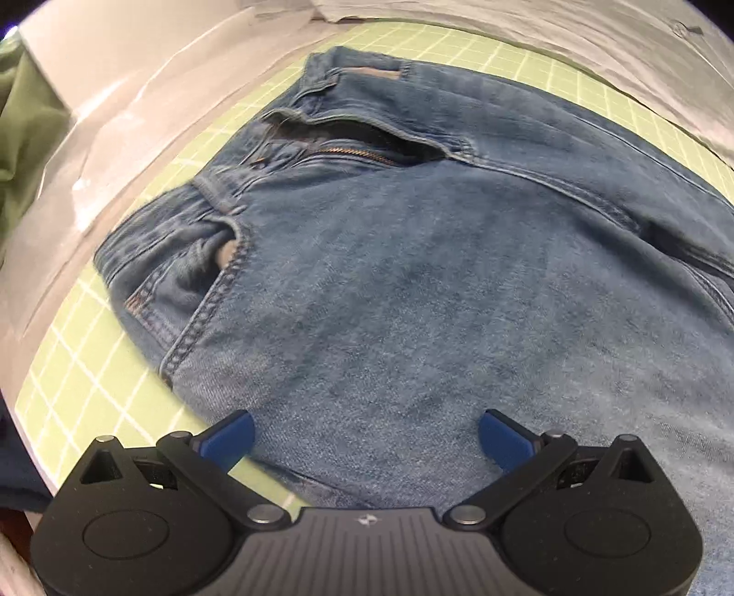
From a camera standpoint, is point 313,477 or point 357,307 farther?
point 357,307

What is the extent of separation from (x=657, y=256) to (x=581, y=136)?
0.130m

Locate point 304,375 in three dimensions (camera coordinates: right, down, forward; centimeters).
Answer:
(-2.7, 2.0, 14.4)

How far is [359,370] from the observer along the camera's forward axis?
0.478ft

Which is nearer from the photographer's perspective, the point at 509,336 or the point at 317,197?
the point at 509,336

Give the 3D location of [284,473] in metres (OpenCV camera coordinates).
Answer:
(-0.035, 0.060, 0.131)

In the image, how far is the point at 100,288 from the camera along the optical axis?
0.200 meters

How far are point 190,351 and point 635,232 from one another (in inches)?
10.17

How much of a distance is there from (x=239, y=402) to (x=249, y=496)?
82mm

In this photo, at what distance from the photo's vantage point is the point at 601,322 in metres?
0.148

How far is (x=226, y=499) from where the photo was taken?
6.1 cm

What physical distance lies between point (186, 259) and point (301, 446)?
0.112 metres

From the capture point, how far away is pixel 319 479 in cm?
12.8

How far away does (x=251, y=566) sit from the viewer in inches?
1.74

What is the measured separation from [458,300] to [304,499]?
11.5cm

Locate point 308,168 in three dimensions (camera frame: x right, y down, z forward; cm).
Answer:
(-3.6, -9.8, 19.0)

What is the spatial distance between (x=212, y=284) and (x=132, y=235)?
2.90 inches

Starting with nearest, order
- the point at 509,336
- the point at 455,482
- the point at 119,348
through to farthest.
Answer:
the point at 455,482, the point at 509,336, the point at 119,348

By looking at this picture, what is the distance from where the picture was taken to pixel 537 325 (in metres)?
0.150

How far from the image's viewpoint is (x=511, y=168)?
0.179 metres

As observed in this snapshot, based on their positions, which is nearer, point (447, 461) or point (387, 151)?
point (447, 461)

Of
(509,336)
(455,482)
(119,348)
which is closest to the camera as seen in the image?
(455,482)

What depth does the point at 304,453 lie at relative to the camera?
13.3 cm
